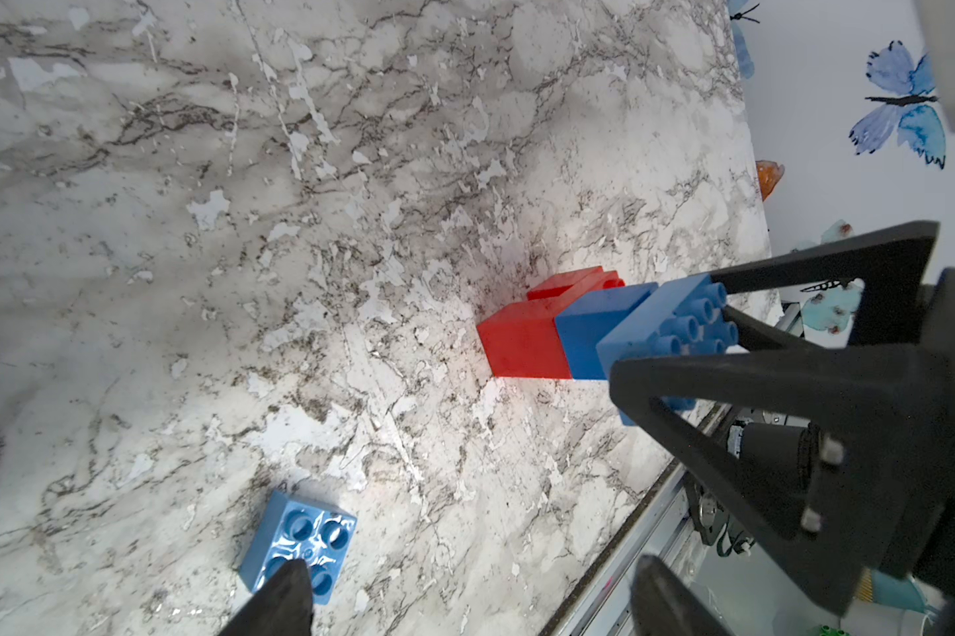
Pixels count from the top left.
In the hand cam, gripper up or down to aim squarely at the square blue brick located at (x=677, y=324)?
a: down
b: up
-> b
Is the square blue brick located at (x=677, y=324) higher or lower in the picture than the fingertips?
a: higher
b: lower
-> a
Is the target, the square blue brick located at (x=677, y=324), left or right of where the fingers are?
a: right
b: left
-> a
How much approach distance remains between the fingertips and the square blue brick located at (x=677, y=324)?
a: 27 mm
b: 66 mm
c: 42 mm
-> b
